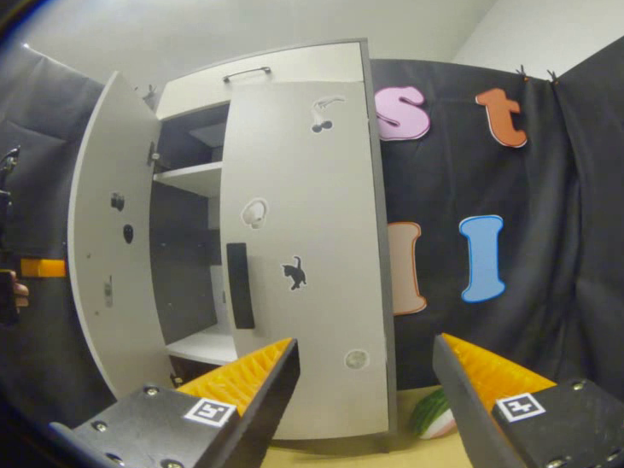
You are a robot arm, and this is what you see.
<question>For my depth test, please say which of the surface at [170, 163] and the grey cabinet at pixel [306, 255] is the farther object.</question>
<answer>The surface at [170, 163] is more distant.</answer>
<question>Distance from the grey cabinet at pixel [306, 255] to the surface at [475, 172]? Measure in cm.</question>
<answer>Best guess: 66.0 cm.</answer>
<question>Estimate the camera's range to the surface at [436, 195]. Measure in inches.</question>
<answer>About 30.1 in from the camera.</answer>
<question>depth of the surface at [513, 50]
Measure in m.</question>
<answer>0.937 m or so.</answer>
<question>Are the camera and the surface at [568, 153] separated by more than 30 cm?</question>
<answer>yep</answer>
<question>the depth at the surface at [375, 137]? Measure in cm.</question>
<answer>Close to 44.3 cm.</answer>
